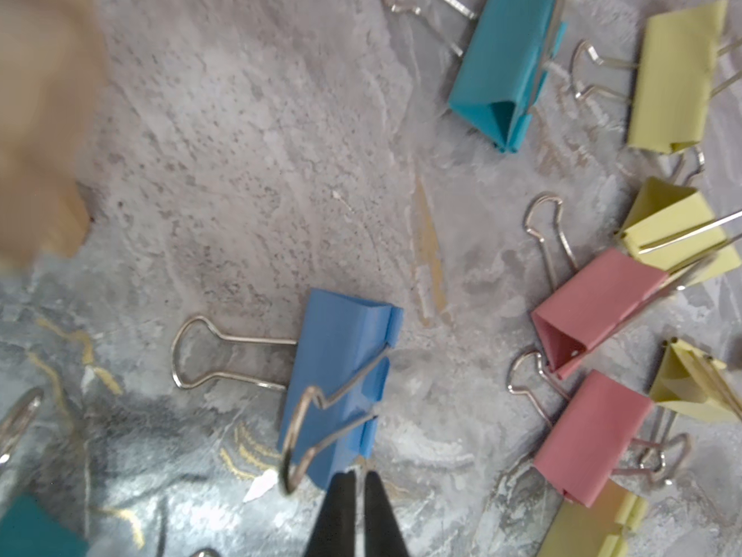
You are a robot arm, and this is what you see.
1. Tell me how far the end effector's fingertips are from the teal binder clip @ [517, 36]. I need it in cm. No need to be exact. Tell me briefly.
About 13 cm.
